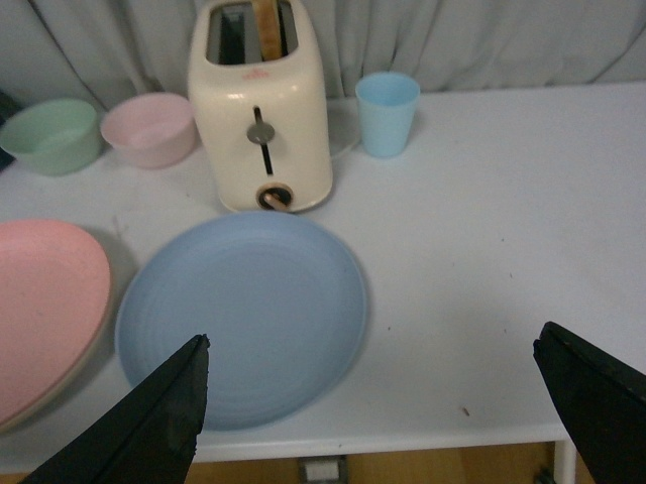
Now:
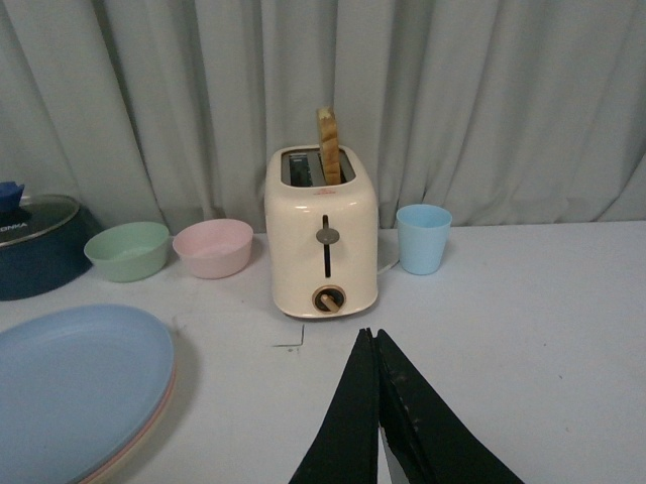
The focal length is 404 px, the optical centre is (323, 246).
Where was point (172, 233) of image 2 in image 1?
[103, 109]
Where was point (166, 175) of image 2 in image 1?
[77, 40]
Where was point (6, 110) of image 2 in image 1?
out of view
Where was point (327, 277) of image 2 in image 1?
[269, 175]
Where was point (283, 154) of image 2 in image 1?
[212, 12]
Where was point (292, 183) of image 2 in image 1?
[220, 57]
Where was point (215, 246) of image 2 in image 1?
[155, 126]
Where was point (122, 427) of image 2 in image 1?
[66, 342]
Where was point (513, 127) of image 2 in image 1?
out of view
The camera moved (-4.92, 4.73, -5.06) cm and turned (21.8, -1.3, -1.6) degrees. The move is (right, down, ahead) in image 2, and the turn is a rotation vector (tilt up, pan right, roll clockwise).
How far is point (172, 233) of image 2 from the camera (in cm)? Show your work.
In image 1: (103, 109)
Lens distortion: small
With the camera's turn undone = (103, 109) rotated by (-21.8, 1.3, 1.6) degrees = (128, 263)
Disparity in x = 128 - 172 = -44 px
Pixels from centre = 128 - 323 = -195 px
Depth = (focal length × move right - pixels from centre × move ahead) / disparity = (404 × (-4.92) - (-195) × (-5.06)) / (-44) = (-1987.68 - 986.7) / (-44) = -2974.38 / (-44) = 67.6 cm
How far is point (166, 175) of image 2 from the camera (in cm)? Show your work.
In image 1: (77, 40)
Lens distortion: small
With the camera's turn undone = (77, 40) rotated by (-21.8, 1.3, 1.6) degrees = (118, 205)
Disparity in x = 118 - 166 = -48 px
Pixels from centre = 118 - 323 = -205 px
Depth = (focal length × move right - pixels from centre × move ahead) / disparity = (404 × (-4.92) - (-205) × (-5.06)) / (-48) = (-1987.68 - 1037.3) / (-48) = -3024.98 / (-48) = 63.0 cm
